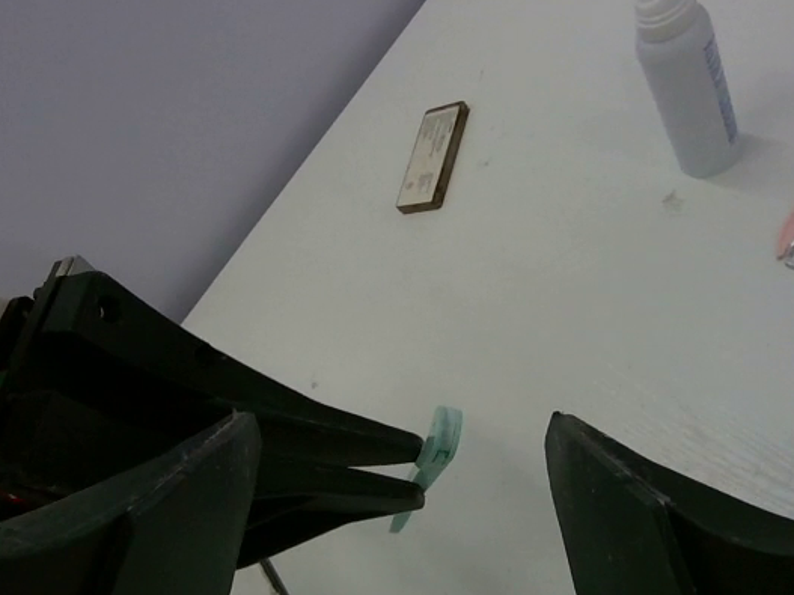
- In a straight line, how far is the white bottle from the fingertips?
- Around 12.7 inches
